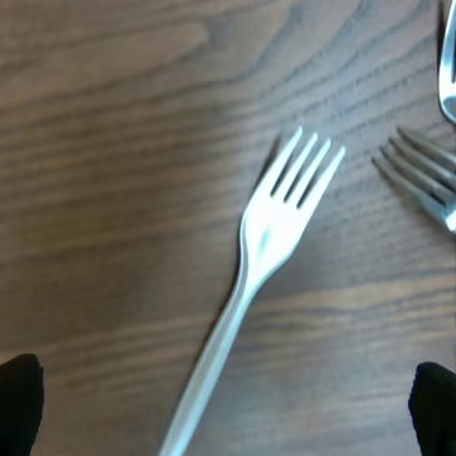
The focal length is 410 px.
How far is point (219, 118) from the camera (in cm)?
17.5
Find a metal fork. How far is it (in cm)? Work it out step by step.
Location: (291, 188)
Edges: (177, 404), (317, 138)
Size in pixels = √((317 − 177)² + (404 − 138)²) = 301 px
Actual size ≈ 13.7 cm
Distance = focal length × actual size / size in pixels = 410 × 13.7 / 301 = 18.7 cm
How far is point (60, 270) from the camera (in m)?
0.183
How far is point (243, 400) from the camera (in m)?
0.194
